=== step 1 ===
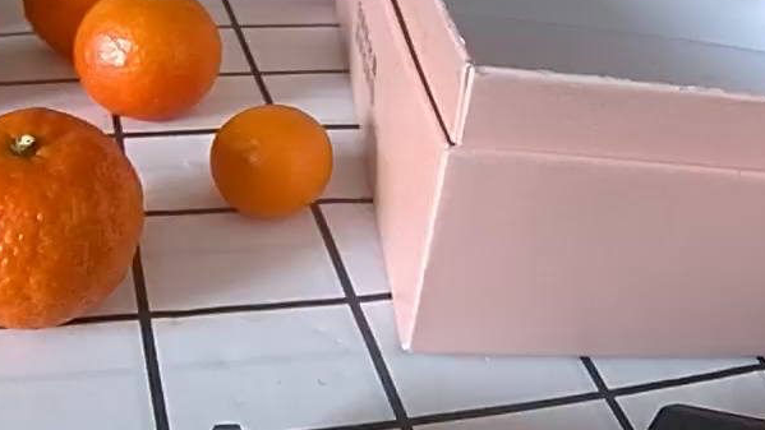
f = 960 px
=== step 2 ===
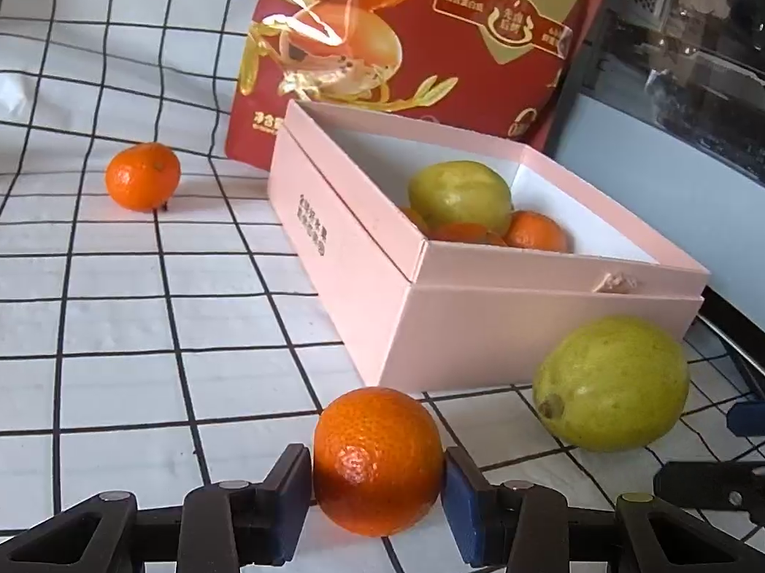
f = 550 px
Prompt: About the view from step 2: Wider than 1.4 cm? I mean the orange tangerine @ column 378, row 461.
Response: Yes.

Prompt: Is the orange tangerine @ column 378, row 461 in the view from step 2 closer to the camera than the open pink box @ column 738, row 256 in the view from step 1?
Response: Yes.

